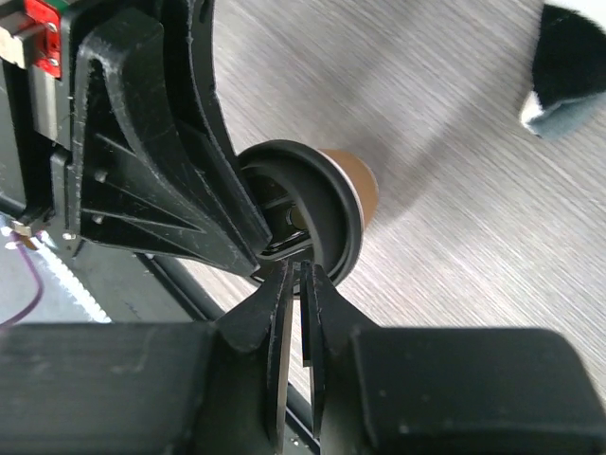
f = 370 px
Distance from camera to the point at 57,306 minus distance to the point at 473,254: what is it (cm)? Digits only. 23.3
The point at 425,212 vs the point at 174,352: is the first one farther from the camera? Yes.
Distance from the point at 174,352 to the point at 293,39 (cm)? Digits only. 27.8
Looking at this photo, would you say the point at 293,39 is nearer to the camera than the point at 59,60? No.
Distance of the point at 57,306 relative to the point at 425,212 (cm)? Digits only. 48.5
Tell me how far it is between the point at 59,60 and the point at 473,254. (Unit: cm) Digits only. 24.9
